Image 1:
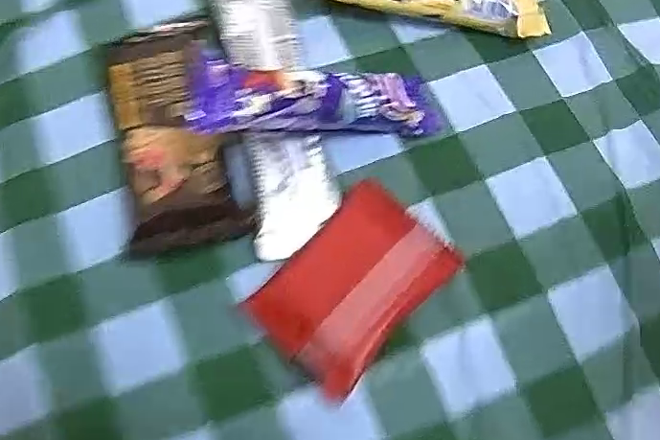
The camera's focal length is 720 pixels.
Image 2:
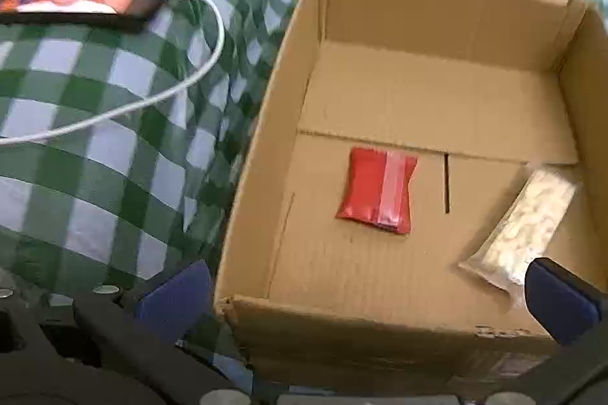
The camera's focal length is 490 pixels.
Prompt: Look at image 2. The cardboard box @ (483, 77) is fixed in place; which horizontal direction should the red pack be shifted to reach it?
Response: right

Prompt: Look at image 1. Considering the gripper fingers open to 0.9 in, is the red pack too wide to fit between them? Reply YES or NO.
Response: YES.

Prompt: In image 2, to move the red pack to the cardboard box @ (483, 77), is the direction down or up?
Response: up

